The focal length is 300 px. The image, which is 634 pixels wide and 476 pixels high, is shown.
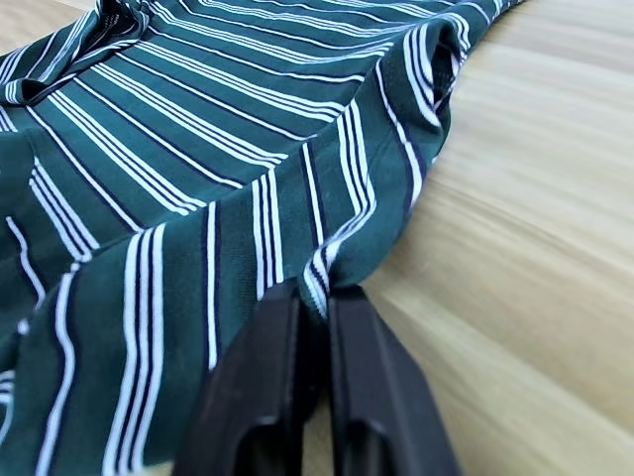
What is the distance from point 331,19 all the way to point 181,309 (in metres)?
0.213

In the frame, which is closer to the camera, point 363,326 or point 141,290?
point 363,326

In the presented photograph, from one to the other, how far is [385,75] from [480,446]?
13.5 cm

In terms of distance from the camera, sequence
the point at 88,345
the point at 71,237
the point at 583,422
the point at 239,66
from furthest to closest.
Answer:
the point at 239,66
the point at 71,237
the point at 88,345
the point at 583,422

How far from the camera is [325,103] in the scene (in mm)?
146

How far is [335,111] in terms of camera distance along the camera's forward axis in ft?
0.460

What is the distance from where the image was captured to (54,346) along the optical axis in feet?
0.318

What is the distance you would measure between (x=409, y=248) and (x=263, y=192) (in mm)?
61

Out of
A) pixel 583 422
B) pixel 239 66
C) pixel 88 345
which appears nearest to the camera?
pixel 583 422

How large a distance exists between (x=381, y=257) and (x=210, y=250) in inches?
2.36

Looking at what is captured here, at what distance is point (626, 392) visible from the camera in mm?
71

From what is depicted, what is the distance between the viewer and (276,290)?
0.087 meters

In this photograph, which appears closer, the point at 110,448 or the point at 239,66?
the point at 110,448

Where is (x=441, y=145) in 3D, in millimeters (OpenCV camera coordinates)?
(49, -44, 120)

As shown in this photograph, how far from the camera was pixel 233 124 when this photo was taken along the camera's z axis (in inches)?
6.26

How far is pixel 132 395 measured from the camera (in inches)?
3.56

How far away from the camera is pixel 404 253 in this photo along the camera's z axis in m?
0.101

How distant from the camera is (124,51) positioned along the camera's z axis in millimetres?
254

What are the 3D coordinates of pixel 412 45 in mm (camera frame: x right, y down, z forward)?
(40, -89, 126)

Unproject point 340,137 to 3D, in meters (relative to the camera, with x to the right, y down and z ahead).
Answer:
(0.009, -0.050, 0.126)

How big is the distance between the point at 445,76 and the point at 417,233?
80 mm

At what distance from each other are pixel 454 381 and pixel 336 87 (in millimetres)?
139

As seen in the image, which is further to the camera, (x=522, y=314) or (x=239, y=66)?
(x=239, y=66)
